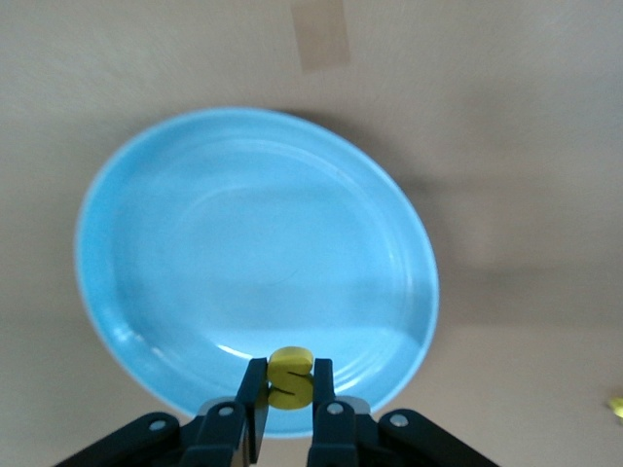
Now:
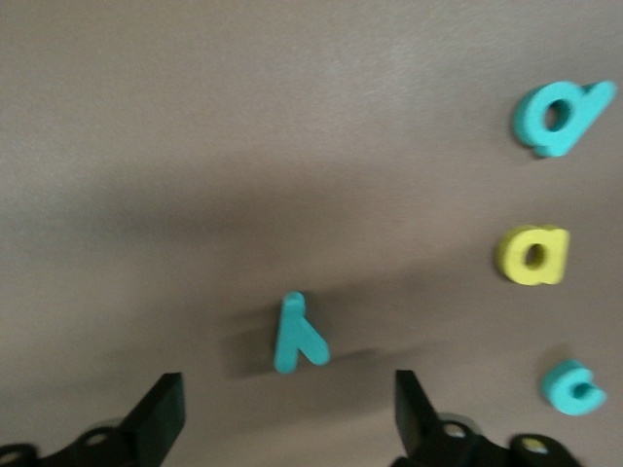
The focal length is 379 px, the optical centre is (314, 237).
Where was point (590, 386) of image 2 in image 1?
out of view
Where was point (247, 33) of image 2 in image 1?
out of view
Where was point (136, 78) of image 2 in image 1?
out of view
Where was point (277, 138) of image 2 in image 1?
out of view
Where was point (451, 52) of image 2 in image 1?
out of view
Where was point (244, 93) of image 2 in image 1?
out of view
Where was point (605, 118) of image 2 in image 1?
out of view
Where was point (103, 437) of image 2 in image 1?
on the gripper
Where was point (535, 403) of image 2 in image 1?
out of view
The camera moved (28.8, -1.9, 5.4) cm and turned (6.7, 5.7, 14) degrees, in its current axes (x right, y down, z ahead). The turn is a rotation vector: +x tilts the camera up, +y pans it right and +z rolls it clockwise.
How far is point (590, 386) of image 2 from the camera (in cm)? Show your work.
Match in image 1: out of view, so can't triangulate
Depth ≈ 17.5 cm
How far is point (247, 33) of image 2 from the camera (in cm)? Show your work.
Match in image 1: out of view, so can't triangulate
Depth ≈ 13.5 cm
